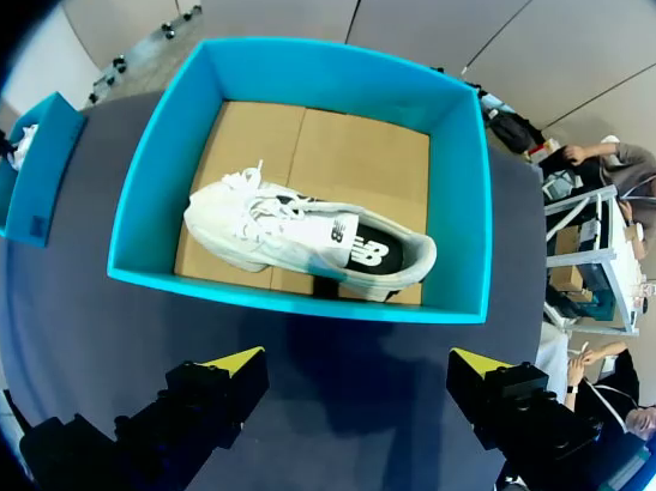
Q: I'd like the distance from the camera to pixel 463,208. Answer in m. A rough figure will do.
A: Roughly 0.27 metres.
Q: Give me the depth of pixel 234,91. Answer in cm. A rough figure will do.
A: Maybe 33 centimetres.
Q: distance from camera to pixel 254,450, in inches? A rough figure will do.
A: Estimated at 11 inches.
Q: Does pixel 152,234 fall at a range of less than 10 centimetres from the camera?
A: no
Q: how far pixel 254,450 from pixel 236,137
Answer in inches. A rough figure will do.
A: They're about 19 inches apart.
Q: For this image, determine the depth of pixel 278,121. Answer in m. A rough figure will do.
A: It's 0.35 metres away.
